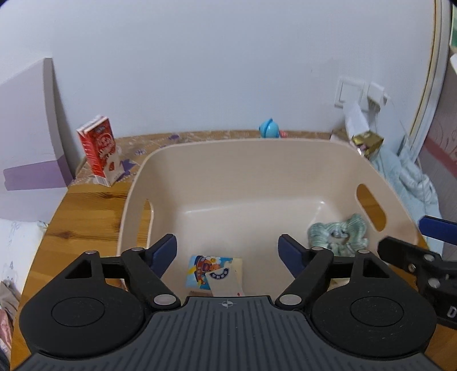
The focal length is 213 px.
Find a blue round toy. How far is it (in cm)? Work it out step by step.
Position in the image: (269, 129)
Endpoints: (258, 128), (279, 128)
Apparent size = 279 - 258 = 21 px
Actual size: about 4.6 cm
Distance from the camera = focal length * actual size / apparent size = 213 * 4.6 / 21 = 46.7 cm
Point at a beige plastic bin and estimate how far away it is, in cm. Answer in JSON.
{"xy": [257, 154], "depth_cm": 29.3}
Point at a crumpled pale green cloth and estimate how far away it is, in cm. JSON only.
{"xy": [337, 234], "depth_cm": 26.8}
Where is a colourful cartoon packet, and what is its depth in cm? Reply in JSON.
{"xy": [210, 270], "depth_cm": 23.6}
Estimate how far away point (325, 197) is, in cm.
34.2
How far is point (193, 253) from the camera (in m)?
0.283
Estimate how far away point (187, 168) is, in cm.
29.1
